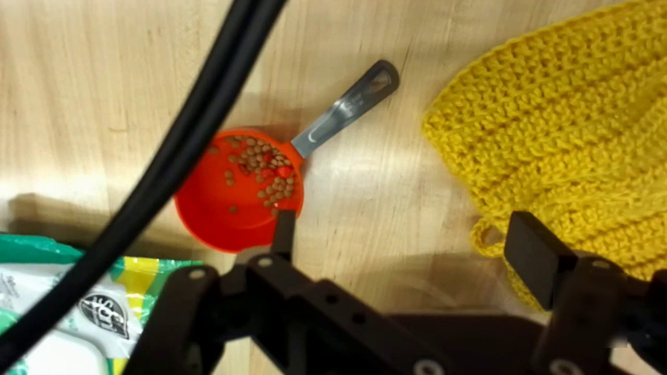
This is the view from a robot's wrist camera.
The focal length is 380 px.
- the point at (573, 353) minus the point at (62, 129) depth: -17.9 cm
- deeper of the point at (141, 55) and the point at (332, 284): the point at (141, 55)
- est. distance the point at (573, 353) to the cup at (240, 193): 21.5 cm
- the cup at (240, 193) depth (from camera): 25.6 cm
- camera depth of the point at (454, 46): 22.2 cm
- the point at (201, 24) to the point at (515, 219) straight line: 19.8 cm
